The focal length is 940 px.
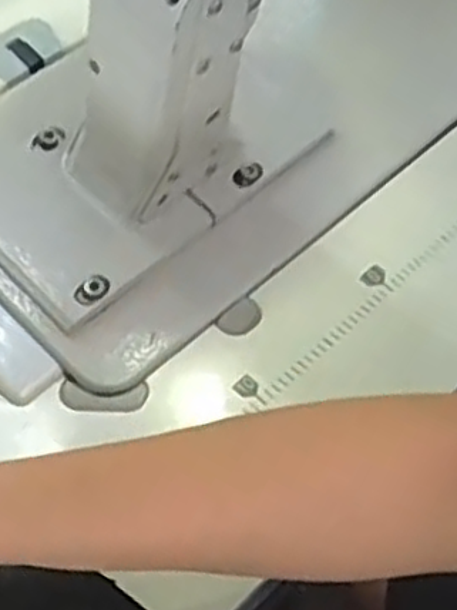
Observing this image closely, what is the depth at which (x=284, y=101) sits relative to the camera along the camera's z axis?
0.568 metres

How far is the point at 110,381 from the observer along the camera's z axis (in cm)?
45.8

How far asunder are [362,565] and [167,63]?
0.221 metres

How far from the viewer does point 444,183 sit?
0.541 metres

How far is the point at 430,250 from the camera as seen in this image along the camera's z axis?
20.37 inches

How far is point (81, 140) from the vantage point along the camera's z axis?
0.508 meters

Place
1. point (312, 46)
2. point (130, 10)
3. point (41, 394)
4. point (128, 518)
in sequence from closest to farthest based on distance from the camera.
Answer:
point (128, 518) < point (130, 10) < point (41, 394) < point (312, 46)

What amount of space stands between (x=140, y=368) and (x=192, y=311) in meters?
0.042

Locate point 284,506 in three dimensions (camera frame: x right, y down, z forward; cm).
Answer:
(2.0, 7.2, 33.2)

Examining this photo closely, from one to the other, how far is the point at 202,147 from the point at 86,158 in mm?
63

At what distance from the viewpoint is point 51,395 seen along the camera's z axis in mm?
453

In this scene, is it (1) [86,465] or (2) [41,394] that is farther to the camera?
(2) [41,394]

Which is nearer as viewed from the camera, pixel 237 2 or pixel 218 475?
pixel 218 475

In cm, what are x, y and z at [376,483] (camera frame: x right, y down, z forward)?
(5.2, 6.3, 32.6)

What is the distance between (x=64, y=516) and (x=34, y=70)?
1.008 ft

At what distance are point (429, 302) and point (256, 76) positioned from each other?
0.584 ft

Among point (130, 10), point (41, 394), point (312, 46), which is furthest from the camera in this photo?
point (312, 46)

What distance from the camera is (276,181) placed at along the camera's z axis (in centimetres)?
52.6

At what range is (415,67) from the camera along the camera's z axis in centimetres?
58.7

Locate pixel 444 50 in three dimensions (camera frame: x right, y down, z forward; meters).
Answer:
(0.136, -0.159, 0.595)

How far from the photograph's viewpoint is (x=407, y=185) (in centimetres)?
53.2

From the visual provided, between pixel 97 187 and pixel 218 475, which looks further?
pixel 97 187

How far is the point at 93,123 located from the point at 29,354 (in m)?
0.117
